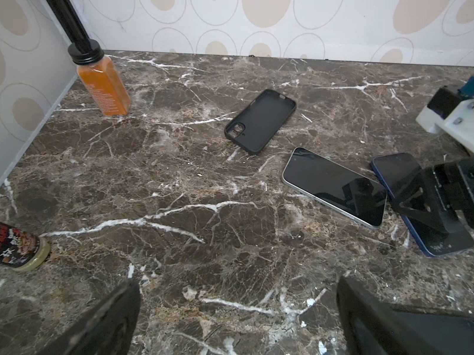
If the gripper pushed the dark phone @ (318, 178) sideways away from itself, which way would the dark phone slide, left or right, from the camera's view? Answer: right
Is 'go left' good advice for getting the gripper to the dark phone, judging by the camera view? Answer: no
